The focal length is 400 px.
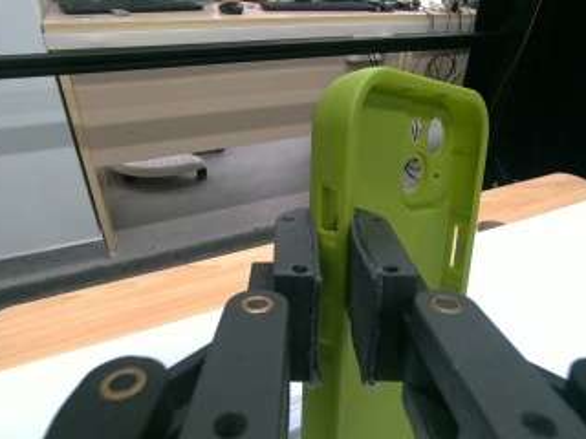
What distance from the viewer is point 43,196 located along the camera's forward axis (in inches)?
47.26

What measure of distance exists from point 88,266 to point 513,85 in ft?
5.032

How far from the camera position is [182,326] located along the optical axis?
0.322m

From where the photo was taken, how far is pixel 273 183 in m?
1.859

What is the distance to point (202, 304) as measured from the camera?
1.214 ft

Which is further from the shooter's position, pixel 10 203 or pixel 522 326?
pixel 10 203

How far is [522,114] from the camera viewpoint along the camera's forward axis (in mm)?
1381

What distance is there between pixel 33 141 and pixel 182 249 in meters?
0.569

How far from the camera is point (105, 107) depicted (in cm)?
117.6

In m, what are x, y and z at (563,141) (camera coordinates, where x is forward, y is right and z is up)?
(1.402, 0.952, 0.274)

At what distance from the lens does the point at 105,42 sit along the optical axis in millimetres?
1055

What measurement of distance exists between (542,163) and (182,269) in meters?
1.506

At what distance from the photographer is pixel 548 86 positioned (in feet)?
4.387

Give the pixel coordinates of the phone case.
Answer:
(398,227)

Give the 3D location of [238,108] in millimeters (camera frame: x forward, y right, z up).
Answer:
(1359, -186, 379)

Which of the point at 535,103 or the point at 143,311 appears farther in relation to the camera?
the point at 535,103

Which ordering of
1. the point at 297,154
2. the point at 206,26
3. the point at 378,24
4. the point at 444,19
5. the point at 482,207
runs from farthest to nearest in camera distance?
the point at 297,154, the point at 444,19, the point at 378,24, the point at 206,26, the point at 482,207

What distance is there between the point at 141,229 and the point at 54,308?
122.1 cm
